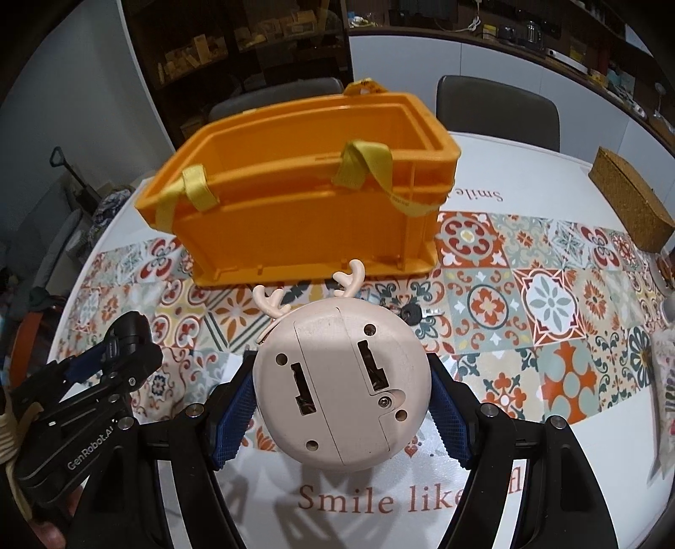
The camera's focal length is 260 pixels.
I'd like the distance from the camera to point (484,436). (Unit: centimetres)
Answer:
It's 6.3 centimetres away.
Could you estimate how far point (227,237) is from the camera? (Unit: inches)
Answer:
Maybe 9.1 inches.
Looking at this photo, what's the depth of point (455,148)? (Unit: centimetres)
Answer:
I'd estimate 15.8 centimetres.
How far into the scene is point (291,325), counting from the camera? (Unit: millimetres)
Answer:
About 96 millimetres.
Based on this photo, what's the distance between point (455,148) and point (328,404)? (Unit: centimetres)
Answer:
I get 18.5 centimetres.
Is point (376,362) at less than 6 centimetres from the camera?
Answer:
no
